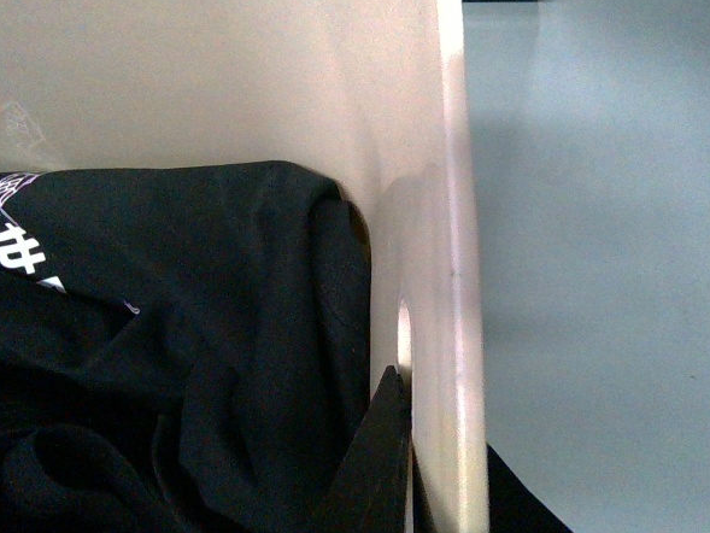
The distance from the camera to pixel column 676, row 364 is 0.34 metres.
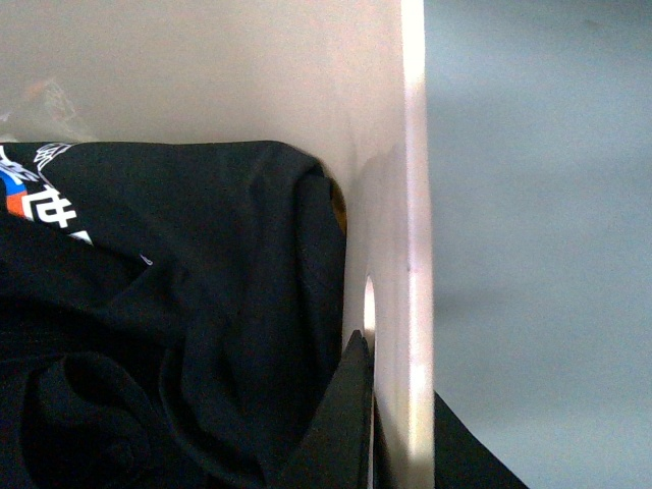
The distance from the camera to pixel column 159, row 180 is 0.20 metres.
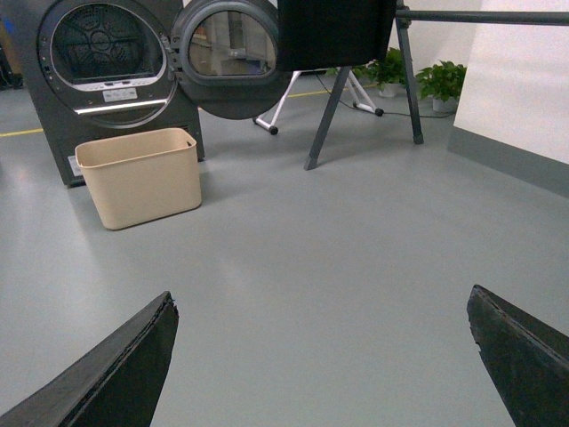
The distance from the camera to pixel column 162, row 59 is 1.40 metres.
